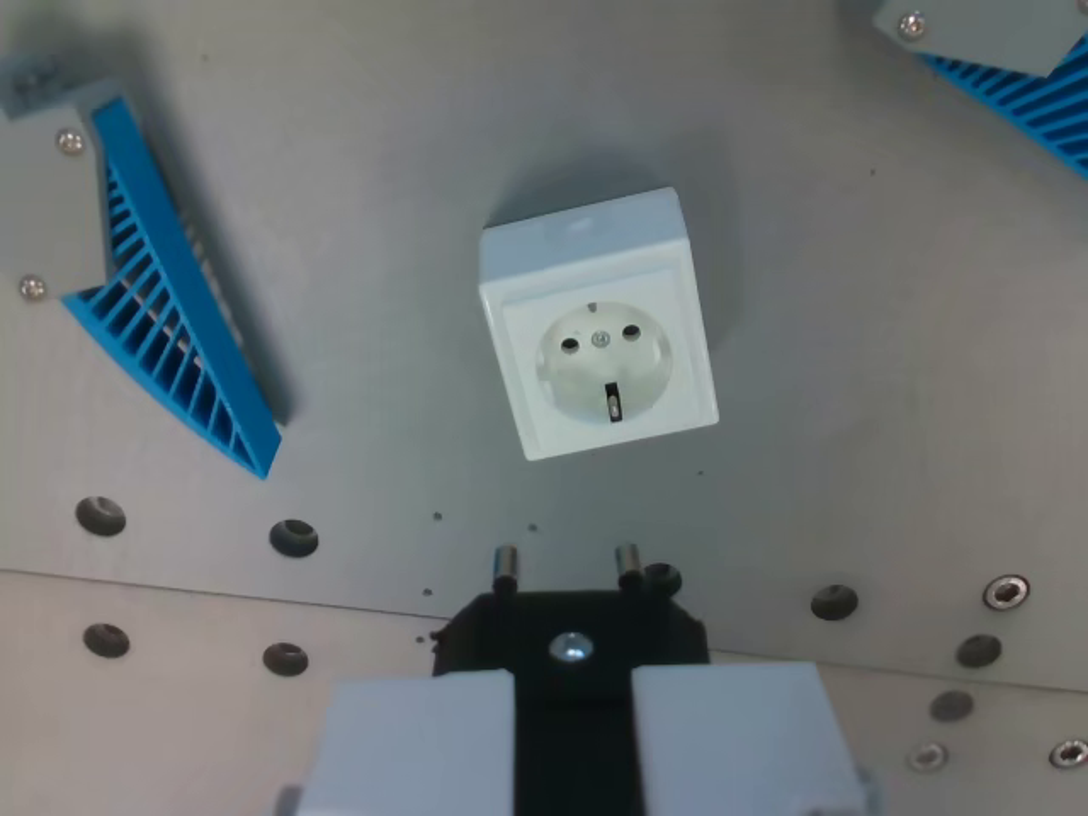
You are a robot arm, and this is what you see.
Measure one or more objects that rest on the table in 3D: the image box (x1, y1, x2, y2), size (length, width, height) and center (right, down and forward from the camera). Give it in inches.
white power socket: [479, 189, 717, 461], [2.4, 2.3, 2.0], [0.7, -1.1, 12.5] in

